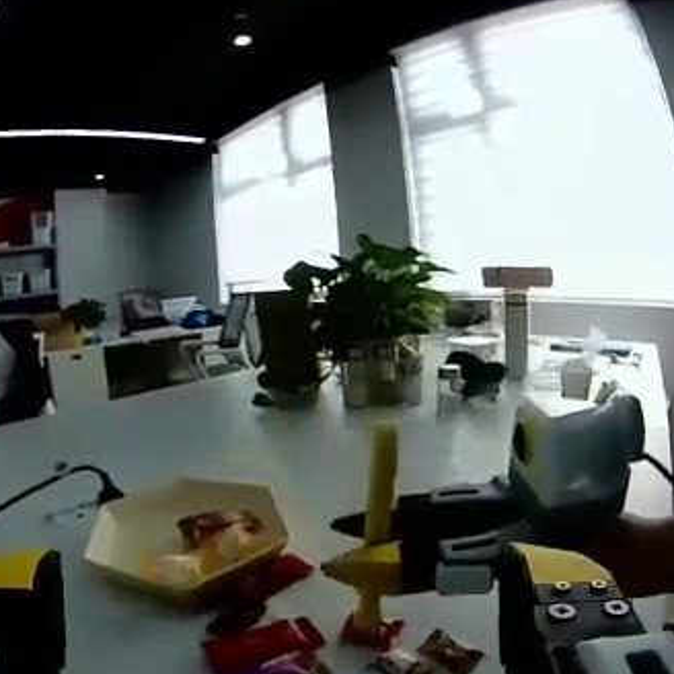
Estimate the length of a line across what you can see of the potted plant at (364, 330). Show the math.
Actual span ≈ 30.6 cm
Edge pixels: (319, 351), (442, 294)
Span in the image = √((442 - 319)² + (351 - 294)²) = 136 px
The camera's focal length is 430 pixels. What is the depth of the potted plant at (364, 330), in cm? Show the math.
Distance from the camera = focal length × actual span / span in the image = 430 × 30.6 / 136 = 96.8 cm
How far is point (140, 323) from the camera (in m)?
3.230
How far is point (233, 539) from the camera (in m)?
0.382
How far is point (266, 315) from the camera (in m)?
1.158
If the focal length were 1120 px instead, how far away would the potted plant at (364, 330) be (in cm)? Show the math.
Distance from the camera = focal length × actual span / span in the image = 1120 × 30.6 / 136 = 252.0 cm
